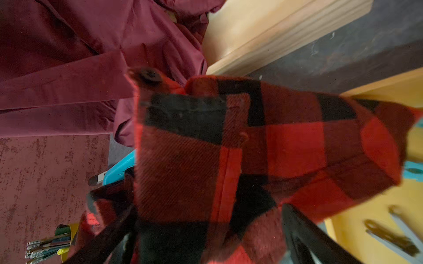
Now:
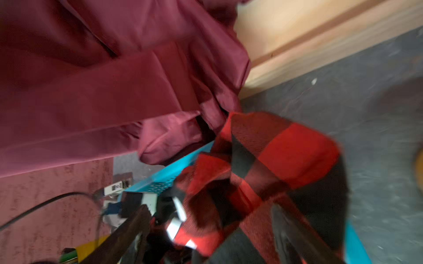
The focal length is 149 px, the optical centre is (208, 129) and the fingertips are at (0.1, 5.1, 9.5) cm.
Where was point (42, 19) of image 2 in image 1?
[39, 26]
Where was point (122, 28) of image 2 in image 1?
[105, 33]
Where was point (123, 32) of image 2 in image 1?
[106, 36]
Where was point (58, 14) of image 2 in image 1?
[50, 22]
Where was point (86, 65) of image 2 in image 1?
[70, 61]
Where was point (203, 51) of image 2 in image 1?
[171, 52]
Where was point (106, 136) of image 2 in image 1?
[85, 116]
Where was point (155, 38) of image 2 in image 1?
[133, 41]
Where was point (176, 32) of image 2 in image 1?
[150, 37]
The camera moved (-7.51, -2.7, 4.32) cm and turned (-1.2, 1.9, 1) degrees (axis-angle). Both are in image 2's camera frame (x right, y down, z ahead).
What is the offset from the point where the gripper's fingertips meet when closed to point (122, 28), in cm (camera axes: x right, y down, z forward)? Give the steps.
Same point in image 1: (105, 33)
Lens distortion: small
With the camera's turn undone = (105, 33) rotated by (1.2, -1.9, -1) degrees = (94, 28)
Parallax in x = 94 − 122 = -28 px
Pixels from centre = 94 − 208 = -114 px
Depth = (focal length × move right − pixels from centre × move ahead) ÷ parallax = (149 × (-7.51) − (-114) × 4.32) ÷ (-28) = (-1118.99 − (-492.48)) ÷ (-28) = -626.51 ÷ (-28) = 22.4 cm
Right of the camera ≈ -13.0 cm
Down from the camera ≈ -14.2 cm
From the fingertips = (right, down, depth) − fingertips = (-13.0, -14.2, 22.4) − (0.1, 5.1, 9.5) = (-13.1, -19.3, 12.9) cm
Is that point where the fingertips would close? no
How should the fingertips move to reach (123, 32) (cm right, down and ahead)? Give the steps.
Same point in image 1: (106, 36)
Lens distortion: small
With the camera's turn undone = (106, 36) rotated by (1.2, -1.9, -1) degrees = (95, 31)
Parallax in x = 95 − 123 = -28 px
Pixels from centre = 95 − 208 = -113 px
Depth = (focal length × move right − pixels from centre × move ahead) ÷ parallax = (149 × (-7.51) − (-113) × 4.32) ÷ (-28) = (-1118.99 − (-488.16)) ÷ (-28) = -630.83 ÷ (-28) = 22.5 cm
Right of the camera ≈ -13.0 cm
Down from the camera ≈ -13.7 cm
From the fingertips = (right, down, depth) − fingertips = (-13.0, -13.7, 22.5) − (0.1, 5.1, 9.5) = (-13.1, -18.8, 13.0) cm
Is that point where the fingertips would close? no
